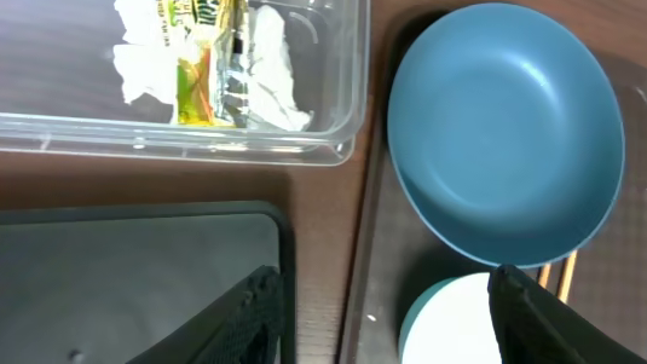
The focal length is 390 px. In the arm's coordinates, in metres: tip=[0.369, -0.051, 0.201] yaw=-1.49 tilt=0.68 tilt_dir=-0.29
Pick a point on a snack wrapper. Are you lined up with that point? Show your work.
Snack wrapper: pixel (202, 39)
Where the gripper would land if it went straight down: (301, 236)
Error right in the picture ≈ -0.071 m
Error up in the picture ≈ 0.123 m
Picture right, in the arm's axes = (cos(yaw), sin(yaw)) = (cos(-1.49), sin(-1.49)) = (0.081, -0.997)
Picture up, in the arm's axes = (-sin(yaw), cos(yaw)) = (0.997, 0.081)
Move = error right · picture right + error up · picture up = -0.071 · (0.081, -0.997) + 0.123 · (0.997, 0.081) = (0.117, 0.081) m
Target = tip + move = (0.369, -0.051) + (0.117, 0.081) = (0.486, 0.030) m
Distance to move = √(0.117² + 0.081²) = 0.142 m
Lined up (within 0.02 m)? 0.142 ≥ 0.02, so no
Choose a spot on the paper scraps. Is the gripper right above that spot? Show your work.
Paper scraps: pixel (278, 63)
Where the gripper would land if it went straight down: (301, 236)
Error right in the picture ≈ -0.024 m
Error up in the picture ≈ 0.120 m
Picture right, in the arm's axes = (cos(yaw), sin(yaw)) = (cos(-1.49), sin(-1.49)) = (0.081, -0.997)
Picture up, in the arm's axes = (-sin(yaw), cos(yaw)) = (0.997, 0.081)
Move = error right · picture right + error up · picture up = -0.024 · (0.081, -0.997) + 0.120 · (0.997, 0.081) = (0.118, 0.034) m
Target = tip + move = (0.369, -0.051) + (0.118, 0.034) = (0.487, -0.017) m
Distance to move = √(0.118² + 0.034²) = 0.123 m
Lined up (within 0.02 m)? 0.123 ≥ 0.02, so no
